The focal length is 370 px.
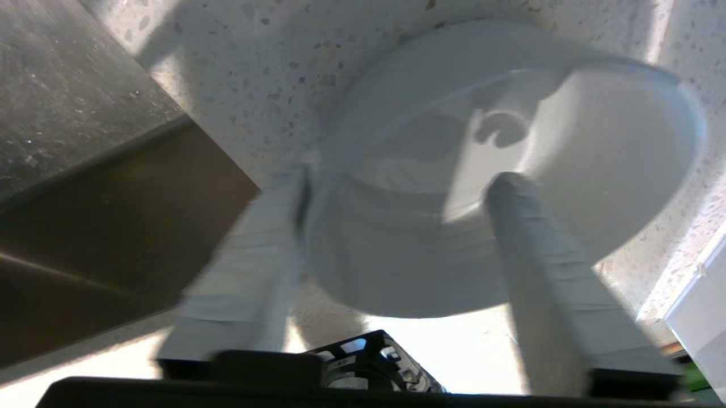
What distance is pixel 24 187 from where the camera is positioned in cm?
38.4

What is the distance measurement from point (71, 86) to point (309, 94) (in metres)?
0.306

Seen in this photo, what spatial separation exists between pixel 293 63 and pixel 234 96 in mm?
23

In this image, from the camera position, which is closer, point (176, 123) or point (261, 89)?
point (261, 89)

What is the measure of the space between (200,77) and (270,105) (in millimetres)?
24

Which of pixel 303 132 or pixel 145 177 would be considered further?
pixel 145 177

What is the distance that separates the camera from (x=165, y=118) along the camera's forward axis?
34.0 cm

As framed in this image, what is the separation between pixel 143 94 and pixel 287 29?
0.279 metres

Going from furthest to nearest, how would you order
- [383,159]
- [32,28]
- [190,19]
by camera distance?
[32,28], [383,159], [190,19]

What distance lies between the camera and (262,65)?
0.385 ft

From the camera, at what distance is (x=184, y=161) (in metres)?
0.369

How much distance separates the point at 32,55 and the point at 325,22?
0.322 metres

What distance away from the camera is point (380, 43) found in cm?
11.9

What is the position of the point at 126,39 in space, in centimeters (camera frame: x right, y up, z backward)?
(-6.9, 4.8, -10.5)

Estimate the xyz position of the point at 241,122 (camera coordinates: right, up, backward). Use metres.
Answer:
(-0.045, 0.030, -0.132)

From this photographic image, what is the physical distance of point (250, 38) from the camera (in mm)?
111

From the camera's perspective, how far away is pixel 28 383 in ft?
0.923

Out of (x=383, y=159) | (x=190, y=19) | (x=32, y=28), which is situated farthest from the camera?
(x=32, y=28)

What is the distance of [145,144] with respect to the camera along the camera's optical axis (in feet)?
1.166

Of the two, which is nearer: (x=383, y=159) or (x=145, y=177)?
(x=383, y=159)

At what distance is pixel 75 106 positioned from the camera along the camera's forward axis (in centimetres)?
32.5

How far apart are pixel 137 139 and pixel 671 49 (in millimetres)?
398

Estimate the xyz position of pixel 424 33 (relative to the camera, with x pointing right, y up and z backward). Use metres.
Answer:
(0.019, 0.056, -0.118)
